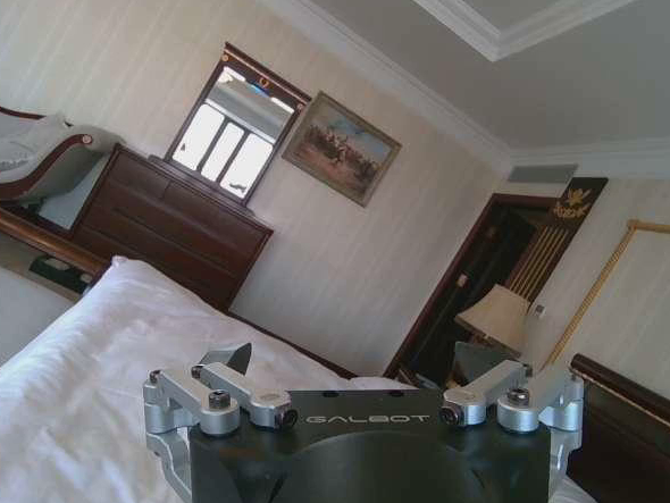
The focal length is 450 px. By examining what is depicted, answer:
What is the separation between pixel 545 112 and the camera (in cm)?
298.8

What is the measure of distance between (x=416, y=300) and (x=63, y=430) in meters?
3.449

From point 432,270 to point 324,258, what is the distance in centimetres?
97.0

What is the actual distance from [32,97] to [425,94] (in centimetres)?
286.4

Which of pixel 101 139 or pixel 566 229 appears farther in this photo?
pixel 566 229

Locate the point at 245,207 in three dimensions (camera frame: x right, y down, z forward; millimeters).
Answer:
(-689, -343, 3456)

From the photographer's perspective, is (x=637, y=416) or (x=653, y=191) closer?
(x=637, y=416)

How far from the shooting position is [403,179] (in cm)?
372.2

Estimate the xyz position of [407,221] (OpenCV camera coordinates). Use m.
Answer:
(0.608, -0.249, 3.790)

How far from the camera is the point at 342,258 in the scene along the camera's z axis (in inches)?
146.30

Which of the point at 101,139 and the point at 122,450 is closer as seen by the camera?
the point at 122,450

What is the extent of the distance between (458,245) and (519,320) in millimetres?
1398

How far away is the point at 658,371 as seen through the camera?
1.974m

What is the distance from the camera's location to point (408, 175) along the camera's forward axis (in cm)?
372.2

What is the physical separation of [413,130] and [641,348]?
7.467 feet

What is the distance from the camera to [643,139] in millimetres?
2659

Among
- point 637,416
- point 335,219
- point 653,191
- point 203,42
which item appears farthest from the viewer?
point 335,219

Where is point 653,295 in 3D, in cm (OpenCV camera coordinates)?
(154.3, 21.4, 216.9)

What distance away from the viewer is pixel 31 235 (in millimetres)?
1475

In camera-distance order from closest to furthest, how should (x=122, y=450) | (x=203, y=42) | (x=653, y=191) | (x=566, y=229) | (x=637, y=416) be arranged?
1. (x=122, y=450)
2. (x=637, y=416)
3. (x=653, y=191)
4. (x=566, y=229)
5. (x=203, y=42)

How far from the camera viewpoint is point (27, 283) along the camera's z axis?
140.9 cm

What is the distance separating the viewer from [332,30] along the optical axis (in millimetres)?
3348

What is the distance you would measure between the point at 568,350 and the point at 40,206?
3.483 metres
